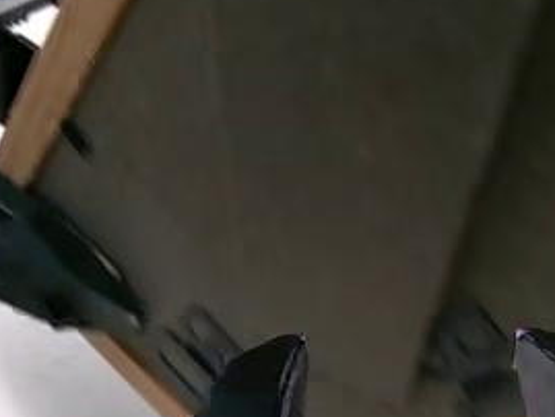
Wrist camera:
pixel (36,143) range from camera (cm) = 15.9
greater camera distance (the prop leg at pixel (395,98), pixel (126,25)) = pixel (126,25)
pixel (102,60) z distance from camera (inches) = 5.6
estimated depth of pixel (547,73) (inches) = 3.6
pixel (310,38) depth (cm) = 10.6
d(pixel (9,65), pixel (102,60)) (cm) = 6.6
